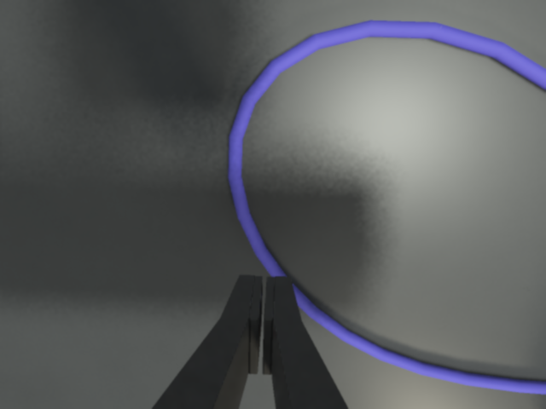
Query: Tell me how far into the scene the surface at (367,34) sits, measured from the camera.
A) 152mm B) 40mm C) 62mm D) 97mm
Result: D) 97mm
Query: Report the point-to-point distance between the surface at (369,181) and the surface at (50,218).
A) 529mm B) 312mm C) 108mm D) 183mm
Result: C) 108mm
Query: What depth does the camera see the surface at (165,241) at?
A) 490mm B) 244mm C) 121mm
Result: C) 121mm
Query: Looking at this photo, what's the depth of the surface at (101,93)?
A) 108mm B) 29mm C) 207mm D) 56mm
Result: A) 108mm
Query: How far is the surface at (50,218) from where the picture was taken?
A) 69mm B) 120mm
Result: B) 120mm
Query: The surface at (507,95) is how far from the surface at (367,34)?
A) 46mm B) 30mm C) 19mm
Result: A) 46mm
